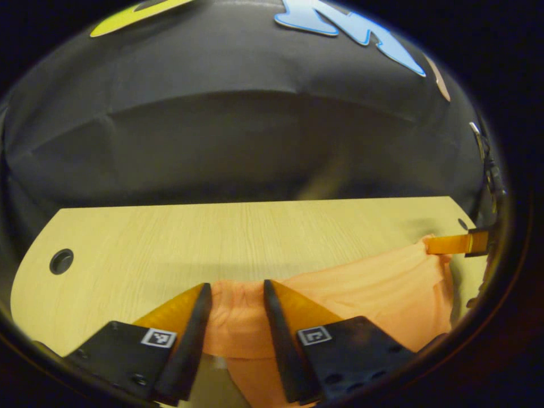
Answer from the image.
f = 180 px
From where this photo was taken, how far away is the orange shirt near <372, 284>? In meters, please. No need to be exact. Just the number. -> 0.17
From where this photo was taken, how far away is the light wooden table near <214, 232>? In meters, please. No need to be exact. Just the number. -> 0.26
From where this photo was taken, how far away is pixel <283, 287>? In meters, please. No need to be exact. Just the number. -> 0.13
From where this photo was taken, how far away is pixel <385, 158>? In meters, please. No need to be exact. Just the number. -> 0.35
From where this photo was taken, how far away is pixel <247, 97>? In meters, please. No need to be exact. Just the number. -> 0.24
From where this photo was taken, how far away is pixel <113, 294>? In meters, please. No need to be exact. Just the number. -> 0.13
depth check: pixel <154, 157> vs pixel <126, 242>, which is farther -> pixel <154, 157>
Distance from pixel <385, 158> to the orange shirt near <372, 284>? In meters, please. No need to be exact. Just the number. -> 0.32
